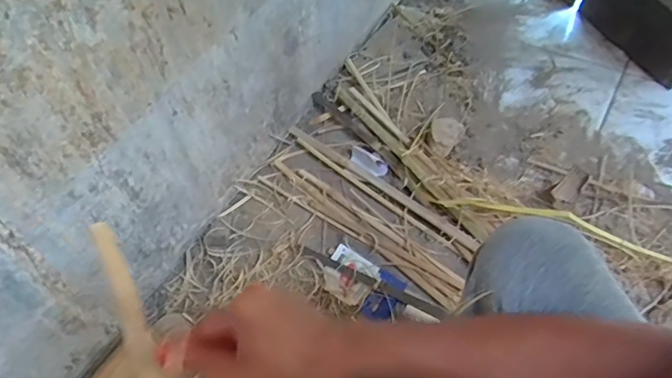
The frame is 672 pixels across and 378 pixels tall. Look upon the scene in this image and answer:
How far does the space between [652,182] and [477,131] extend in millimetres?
356

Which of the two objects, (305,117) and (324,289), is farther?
(305,117)

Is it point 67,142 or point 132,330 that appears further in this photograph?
point 67,142

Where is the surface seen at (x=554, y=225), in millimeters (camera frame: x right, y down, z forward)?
(192, 32, 445)

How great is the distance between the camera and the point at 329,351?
388mm

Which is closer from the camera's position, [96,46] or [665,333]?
[665,333]

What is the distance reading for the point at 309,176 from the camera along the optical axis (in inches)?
42.22

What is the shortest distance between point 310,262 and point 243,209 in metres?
0.20

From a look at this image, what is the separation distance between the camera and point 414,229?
971mm

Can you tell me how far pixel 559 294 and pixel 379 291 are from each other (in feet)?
1.68

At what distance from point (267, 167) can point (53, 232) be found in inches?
18.71

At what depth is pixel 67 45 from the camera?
2.010 feet

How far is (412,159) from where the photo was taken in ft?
3.39

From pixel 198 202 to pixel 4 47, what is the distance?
458mm

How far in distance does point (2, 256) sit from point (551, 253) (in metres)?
0.65

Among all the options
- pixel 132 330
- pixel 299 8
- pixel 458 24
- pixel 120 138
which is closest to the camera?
pixel 132 330

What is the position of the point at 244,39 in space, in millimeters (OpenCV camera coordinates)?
(-161, -263, 896)

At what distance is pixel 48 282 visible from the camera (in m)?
0.73

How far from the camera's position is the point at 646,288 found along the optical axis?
2.832 feet

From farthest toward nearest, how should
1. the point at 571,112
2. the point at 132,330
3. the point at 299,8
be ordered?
the point at 571,112, the point at 299,8, the point at 132,330

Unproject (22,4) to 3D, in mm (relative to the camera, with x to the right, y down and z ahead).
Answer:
(-341, -201, 553)

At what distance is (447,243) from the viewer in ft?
3.10

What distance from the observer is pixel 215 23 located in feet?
2.69
